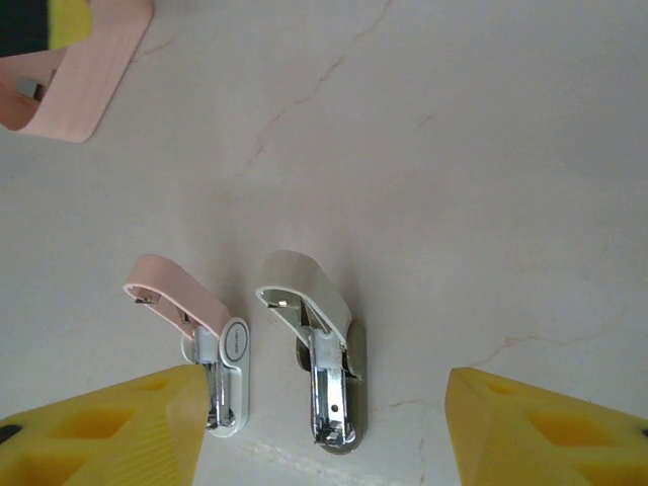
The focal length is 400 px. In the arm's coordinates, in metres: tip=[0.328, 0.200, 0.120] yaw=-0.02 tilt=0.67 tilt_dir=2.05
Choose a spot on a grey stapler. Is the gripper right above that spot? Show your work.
Grey stapler: at (326, 390)
Spot straight below the gripper: (405, 335)
Offset right in the picture ≈ -0.035 m
Offset up in the picture ≈ -0.025 m
Picture right, in the arm's axes = (cos(yaw), sin(yaw)) = (cos(-0.02), sin(-0.02)) = (1.000, -0.020)
Picture up, in the arm's axes = (-sin(yaw), cos(yaw)) = (0.020, 1.000)
Move = offset right * picture right + offset up * picture up = -0.035 * (1.000, -0.020) + (-0.025) * (0.020, 1.000) = (-0.036, -0.024) m
Goal = tip + move = (0.328, 0.200) + (-0.036, -0.024) = (0.292, 0.176) m
Length of the move = sqrt((-0.036)^2 + (-0.024)^2) = 0.043 m
Lined up (within 0.02 m)? 0.043 >= 0.02, so no
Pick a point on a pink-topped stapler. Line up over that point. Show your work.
Pink-topped stapler: at (208, 343)
Spot straight below the gripper: (405, 335)
Offset right in the picture ≈ -0.099 m
Offset up in the picture ≈ -0.007 m
Picture right, in the arm's axes = (cos(yaw), sin(yaw)) = (cos(-0.02), sin(-0.02)) = (1.000, -0.020)
Picture up, in the arm's axes = (-sin(yaw), cos(yaw)) = (0.020, 1.000)
Move = offset right * picture right + offset up * picture up = -0.099 * (1.000, -0.020) + (-0.007) * (0.020, 1.000) = (-0.099, -0.005) m
Goal = tip + move = (0.328, 0.200) + (-0.099, -0.005) = (0.229, 0.195) m
Length of the move = sqrt((-0.099)^2 + (-0.005)^2) = 0.099 m
Lined up before moving (within 0.02 m)? 0.099 >= 0.02, so no
